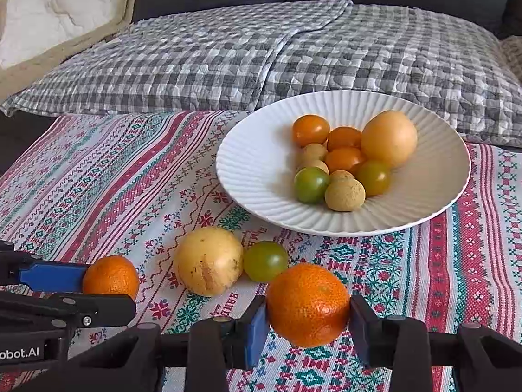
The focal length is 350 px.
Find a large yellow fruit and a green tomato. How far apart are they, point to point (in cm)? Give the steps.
Large yellow fruit: at (208, 261), depth ≈ 21.1 cm
Green tomato: at (265, 261), depth ≈ 22.1 cm
Gap across the image ≈ 3.6 cm
Depth gap = 22.1 - 21.1 = 1.0 cm
Distance = √(gap across the image² + depth gap²) = √(3.6² + 1.0²) = 3.7 cm
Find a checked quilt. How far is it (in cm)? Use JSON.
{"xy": [263, 52], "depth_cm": 40.9}
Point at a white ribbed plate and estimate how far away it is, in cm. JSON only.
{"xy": [432, 181], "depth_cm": 25.8}
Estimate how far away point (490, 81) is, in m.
0.344
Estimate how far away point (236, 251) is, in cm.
22.5
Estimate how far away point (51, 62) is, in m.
0.701
